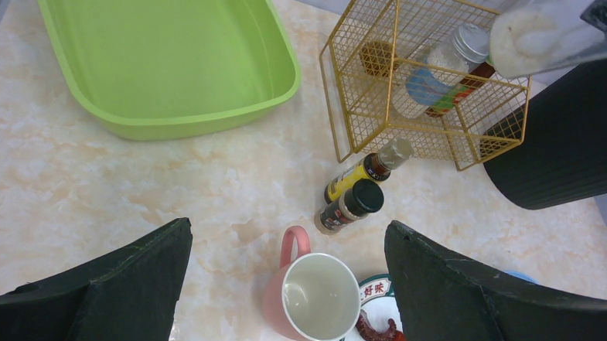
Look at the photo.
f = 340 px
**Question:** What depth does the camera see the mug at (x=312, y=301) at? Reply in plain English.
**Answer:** Close to 384 mm.

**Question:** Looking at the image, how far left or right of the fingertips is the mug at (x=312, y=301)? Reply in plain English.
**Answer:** For the mug at (x=312, y=301): 31 mm right.

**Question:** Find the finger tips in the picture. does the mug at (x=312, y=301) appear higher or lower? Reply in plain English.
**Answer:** The mug at (x=312, y=301) is lower in the picture.

